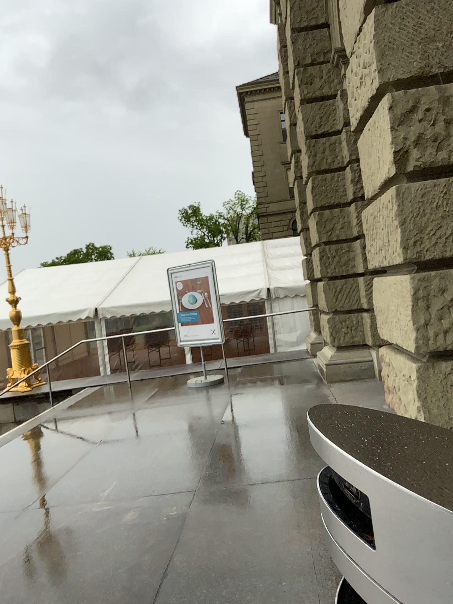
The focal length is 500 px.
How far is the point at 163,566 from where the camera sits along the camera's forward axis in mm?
2826

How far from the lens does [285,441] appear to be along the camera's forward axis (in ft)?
15.2

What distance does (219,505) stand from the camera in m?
3.52

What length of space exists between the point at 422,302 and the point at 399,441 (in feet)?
7.14

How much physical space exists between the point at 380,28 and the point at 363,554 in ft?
9.79

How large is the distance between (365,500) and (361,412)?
16 cm

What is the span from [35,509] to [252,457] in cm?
179

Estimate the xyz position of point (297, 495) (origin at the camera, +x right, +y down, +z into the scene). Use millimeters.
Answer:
(485, 1354, 3502)

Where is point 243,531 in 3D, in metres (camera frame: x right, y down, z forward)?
(0.10, 1.41, 3.09)

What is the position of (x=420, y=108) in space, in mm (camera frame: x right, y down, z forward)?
(1057, -1052, 2771)

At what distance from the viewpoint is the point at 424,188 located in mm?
2768

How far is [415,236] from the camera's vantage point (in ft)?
9.28

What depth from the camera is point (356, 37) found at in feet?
10.8

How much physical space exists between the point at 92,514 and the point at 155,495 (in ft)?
1.57

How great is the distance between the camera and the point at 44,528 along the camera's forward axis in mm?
3545

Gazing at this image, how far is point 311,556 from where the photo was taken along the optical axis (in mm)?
2697

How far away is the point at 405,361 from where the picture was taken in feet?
9.46
